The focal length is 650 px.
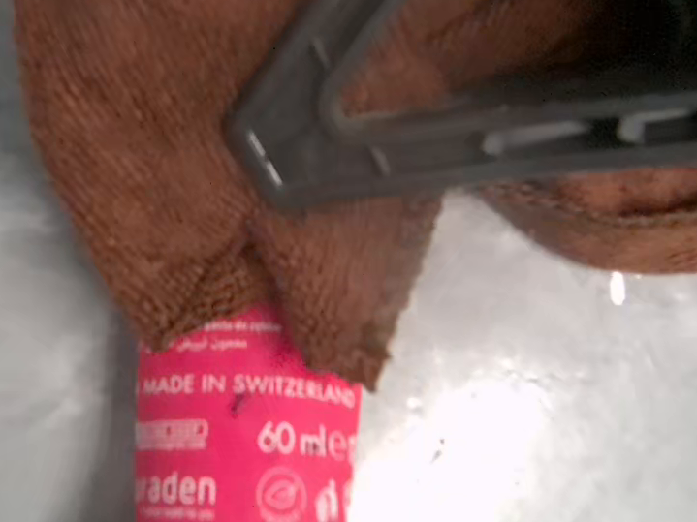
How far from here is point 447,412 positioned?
0.394ft

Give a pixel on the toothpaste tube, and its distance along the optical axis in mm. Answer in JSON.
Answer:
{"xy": [245, 508], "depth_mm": 88}

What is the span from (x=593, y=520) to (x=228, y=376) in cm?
7.5

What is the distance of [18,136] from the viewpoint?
102mm

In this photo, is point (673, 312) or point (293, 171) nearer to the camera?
point (293, 171)

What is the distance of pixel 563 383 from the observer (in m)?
0.13

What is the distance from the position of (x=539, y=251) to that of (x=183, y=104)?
0.08 meters

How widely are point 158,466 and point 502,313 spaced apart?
0.225ft

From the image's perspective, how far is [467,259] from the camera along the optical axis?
0.13 m

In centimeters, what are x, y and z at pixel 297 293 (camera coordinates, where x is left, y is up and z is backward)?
(0.8, -0.4, -9.3)

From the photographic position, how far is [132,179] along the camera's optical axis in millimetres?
91

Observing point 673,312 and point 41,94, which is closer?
point 41,94

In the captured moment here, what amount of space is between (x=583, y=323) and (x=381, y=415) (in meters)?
0.04

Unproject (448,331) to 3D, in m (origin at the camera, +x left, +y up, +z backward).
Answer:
(-0.017, -0.012, -0.123)

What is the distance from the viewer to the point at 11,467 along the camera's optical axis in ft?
0.31

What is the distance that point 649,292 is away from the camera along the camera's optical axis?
13.9 centimetres

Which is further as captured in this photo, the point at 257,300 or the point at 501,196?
the point at 501,196

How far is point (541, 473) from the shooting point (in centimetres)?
12.4

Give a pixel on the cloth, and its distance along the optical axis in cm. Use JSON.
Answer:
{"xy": [202, 5], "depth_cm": 8.6}
